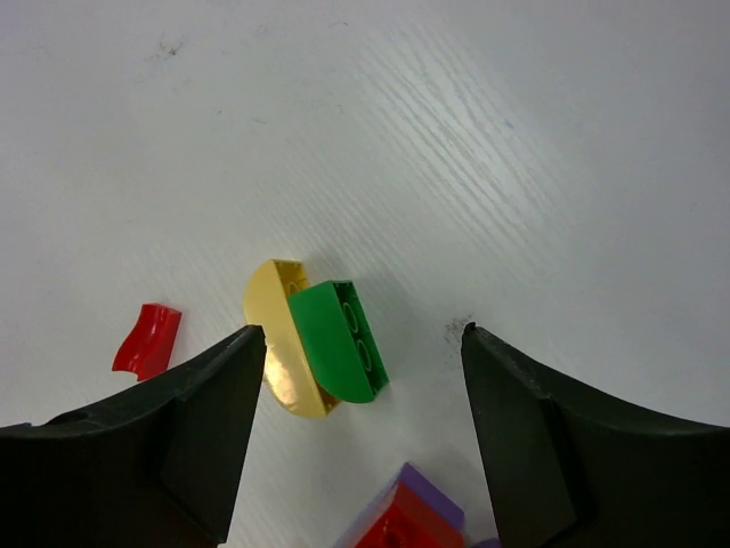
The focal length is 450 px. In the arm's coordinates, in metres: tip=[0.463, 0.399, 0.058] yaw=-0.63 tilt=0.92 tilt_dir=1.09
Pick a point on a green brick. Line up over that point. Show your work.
Green brick: at (337, 343)
Where the gripper would land: (383, 325)
Gap right in the picture ~ -0.012 m
Gap up in the picture ~ -0.005 m
Picture right, in the arm's axes = (cos(yaw), sin(yaw)) = (cos(-0.63), sin(-0.63)) = (0.808, -0.589)
Picture up, in the arm's axes = (-sin(yaw), cos(yaw)) = (0.589, 0.808)
Move = gap right * picture right + gap up * picture up = -0.012 * (0.808, -0.589) + (-0.005) * (0.589, 0.808) = (-0.013, 0.003) m
Target = tip + move = (0.463, 0.399) + (-0.013, 0.003) = (0.450, 0.402) m
Length of the move = sqrt((-0.013)**2 + 0.003**2) = 0.013 m
Lined up before the move (within 0.02 m)? 0.013 < 0.02, so yes
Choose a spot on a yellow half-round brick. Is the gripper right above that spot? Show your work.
Yellow half-round brick: at (274, 331)
Where the gripper would land: (383, 325)
Gap right in the picture ~ -0.037 m
Gap up in the picture ~ -0.001 m
Picture right, in the arm's axes = (cos(yaw), sin(yaw)) = (cos(-0.63), sin(-0.63)) = (0.808, -0.589)
Picture up, in the arm's axes = (-sin(yaw), cos(yaw)) = (0.589, 0.808)
Move = gap right * picture right + gap up * picture up = -0.037 * (0.808, -0.589) + (-0.001) * (0.589, 0.808) = (-0.030, 0.021) m
Target = tip + move = (0.463, 0.399) + (-0.030, 0.021) = (0.433, 0.420) m
Length of the move = sqrt((-0.030)**2 + 0.021**2) = 0.037 m
Lined up (within 0.02 m)? 0.037 >= 0.02, so no
